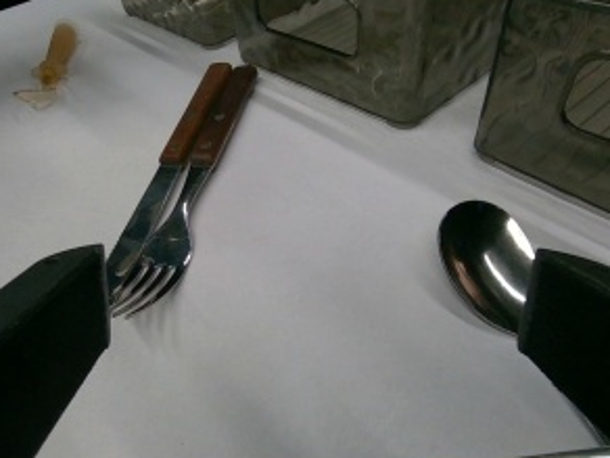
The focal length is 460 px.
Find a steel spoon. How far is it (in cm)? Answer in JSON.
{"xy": [485, 258], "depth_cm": 16.0}
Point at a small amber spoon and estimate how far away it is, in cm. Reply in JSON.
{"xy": [55, 51], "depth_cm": 36.6}
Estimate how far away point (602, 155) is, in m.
0.171
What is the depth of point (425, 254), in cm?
18.3
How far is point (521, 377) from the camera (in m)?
0.144
